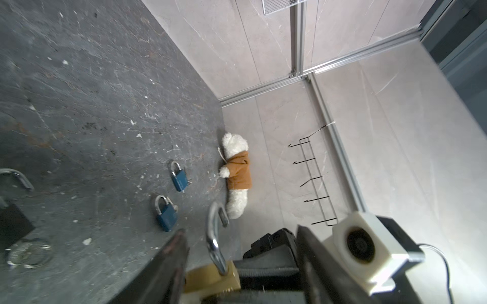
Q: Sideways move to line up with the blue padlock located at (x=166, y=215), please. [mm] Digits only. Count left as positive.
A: 139
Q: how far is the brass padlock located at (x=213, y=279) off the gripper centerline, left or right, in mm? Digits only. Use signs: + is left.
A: 15
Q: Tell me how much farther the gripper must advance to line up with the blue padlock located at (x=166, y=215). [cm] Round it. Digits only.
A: 17
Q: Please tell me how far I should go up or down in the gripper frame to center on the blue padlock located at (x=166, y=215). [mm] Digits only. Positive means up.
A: -165
